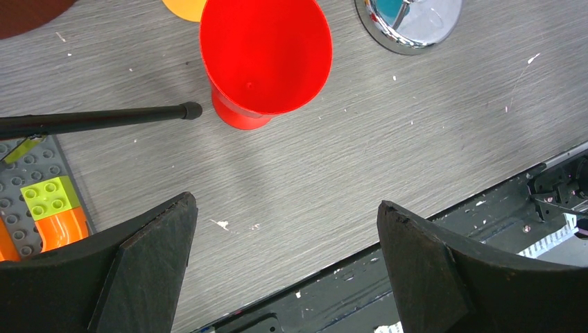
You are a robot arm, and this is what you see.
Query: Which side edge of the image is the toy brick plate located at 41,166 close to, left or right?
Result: left
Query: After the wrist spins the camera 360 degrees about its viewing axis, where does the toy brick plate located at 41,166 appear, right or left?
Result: left
